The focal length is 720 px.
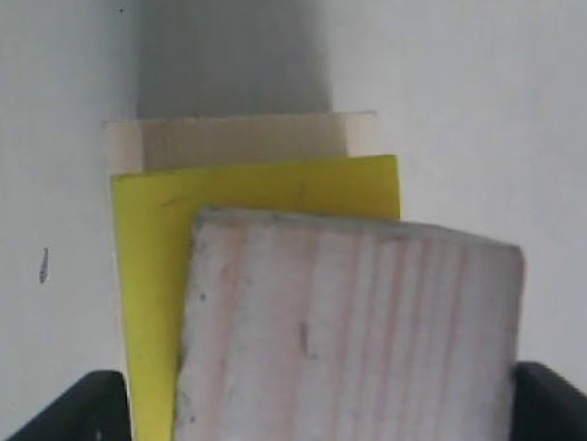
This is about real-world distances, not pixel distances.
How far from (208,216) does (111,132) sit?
0.112 meters

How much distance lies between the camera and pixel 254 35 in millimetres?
289

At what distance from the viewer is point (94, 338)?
0.950 feet

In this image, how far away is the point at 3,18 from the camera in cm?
28.2

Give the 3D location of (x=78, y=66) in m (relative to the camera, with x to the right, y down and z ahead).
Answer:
(-0.084, -0.060, 0.285)

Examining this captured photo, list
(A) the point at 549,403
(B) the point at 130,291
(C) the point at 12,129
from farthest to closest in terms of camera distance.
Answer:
(C) the point at 12,129 > (B) the point at 130,291 > (A) the point at 549,403

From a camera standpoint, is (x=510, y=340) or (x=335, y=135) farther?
(x=335, y=135)

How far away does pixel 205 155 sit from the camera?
0.682 ft

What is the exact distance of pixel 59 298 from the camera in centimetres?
28.8

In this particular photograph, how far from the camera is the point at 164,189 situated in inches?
5.86

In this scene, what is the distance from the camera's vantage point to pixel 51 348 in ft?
0.947

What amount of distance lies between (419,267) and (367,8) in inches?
8.21

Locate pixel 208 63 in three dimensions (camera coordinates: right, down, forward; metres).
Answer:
(-0.034, -0.063, 0.289)

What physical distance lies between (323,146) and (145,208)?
75 mm

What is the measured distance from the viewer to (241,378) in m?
0.106

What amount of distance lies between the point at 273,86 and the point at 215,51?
0.088ft

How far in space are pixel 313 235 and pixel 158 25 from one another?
20.6 centimetres

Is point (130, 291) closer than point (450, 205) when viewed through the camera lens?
Yes

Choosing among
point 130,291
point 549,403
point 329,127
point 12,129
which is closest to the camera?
point 549,403

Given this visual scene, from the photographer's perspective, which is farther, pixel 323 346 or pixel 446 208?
pixel 446 208

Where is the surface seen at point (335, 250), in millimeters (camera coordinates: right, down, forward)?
(6, 4, 105)

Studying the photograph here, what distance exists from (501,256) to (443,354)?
0.056 ft

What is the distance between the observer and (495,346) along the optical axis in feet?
0.351
